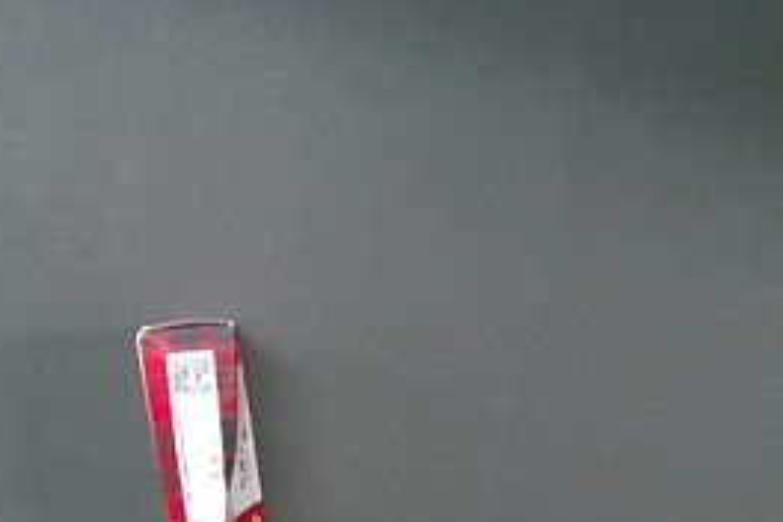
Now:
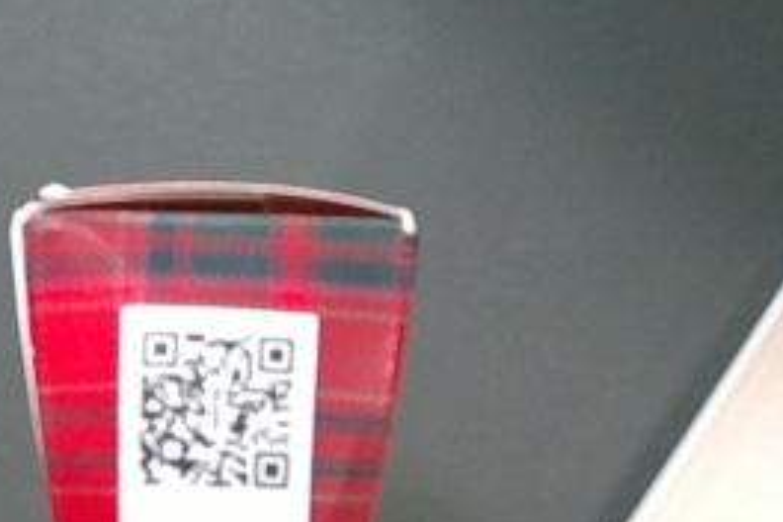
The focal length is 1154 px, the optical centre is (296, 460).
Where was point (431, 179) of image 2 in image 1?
[631, 208]
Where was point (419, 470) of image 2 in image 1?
[699, 433]
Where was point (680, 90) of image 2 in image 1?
out of view
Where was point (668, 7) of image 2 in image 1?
[764, 12]
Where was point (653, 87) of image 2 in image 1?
[775, 76]
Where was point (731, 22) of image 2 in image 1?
out of view
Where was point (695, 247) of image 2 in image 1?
out of view
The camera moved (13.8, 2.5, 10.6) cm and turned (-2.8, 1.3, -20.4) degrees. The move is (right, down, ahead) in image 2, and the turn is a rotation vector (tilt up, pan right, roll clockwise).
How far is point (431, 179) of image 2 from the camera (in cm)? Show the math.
In image 1: (631, 208)
Lens distortion: small
Without the rotation = (631, 208) rotated by (2.8, -1.3, 20.4) degrees = (683, 280)
Parallax in x = 683 - 431 = 252 px
Pixels from centre = 683 - 296 = 387 px
Depth = (focal length * move right - pixels from centre * move ahead) / parallax = (1154 * 13.8 - 387 * 10.6) / 252 = (15925.2 - 4102.2) / 252 = 11823 / 252 = 46.9 cm
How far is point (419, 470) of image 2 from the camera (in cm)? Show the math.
In image 1: (699, 433)
Lens distortion: small
Without the rotation = (699, 433) rotated by (2.8, -1.3, 20.4) degrees = (664, 515)
Parallax in x = 664 - 419 = 245 px
Pixels from centre = 664 - 296 = 368 px
Depth = (focal length * move right - pixels from centre * move ahead) / parallax = (1154 * 13.8 - 368 * 10.6) / 245 = (15925.2 - 3900.8) / 245 = 12024.4 / 245 = 49.1 cm
